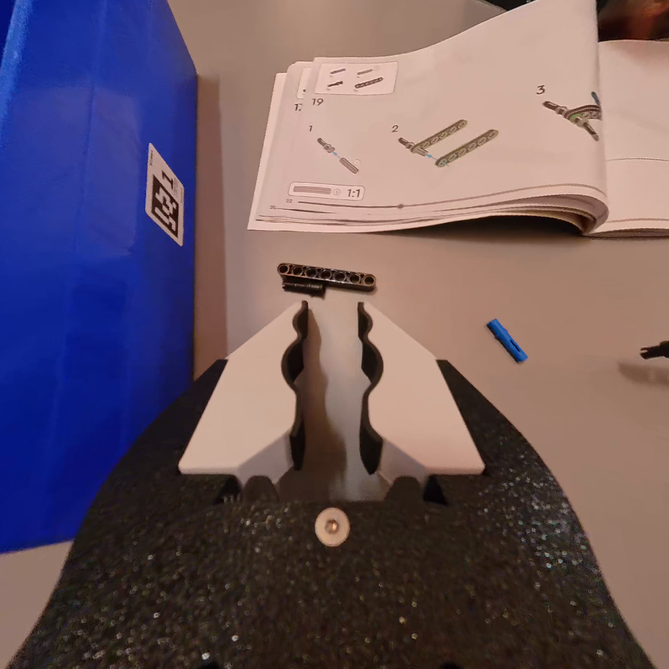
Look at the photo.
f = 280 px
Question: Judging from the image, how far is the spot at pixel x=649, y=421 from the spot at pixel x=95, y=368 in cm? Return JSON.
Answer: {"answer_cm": 22.4}

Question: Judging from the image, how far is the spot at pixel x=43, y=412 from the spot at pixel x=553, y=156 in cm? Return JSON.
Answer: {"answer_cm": 21.4}

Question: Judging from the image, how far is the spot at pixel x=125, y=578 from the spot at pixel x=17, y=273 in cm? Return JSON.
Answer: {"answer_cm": 7.3}

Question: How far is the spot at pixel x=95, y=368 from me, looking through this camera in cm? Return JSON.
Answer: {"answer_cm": 8.8}

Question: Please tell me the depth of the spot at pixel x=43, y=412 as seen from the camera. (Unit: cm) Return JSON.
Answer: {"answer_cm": 7.1}

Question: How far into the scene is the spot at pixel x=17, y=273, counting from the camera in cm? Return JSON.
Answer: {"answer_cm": 6.8}

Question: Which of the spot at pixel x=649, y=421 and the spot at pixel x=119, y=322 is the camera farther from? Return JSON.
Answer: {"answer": "spot at pixel x=649, y=421"}

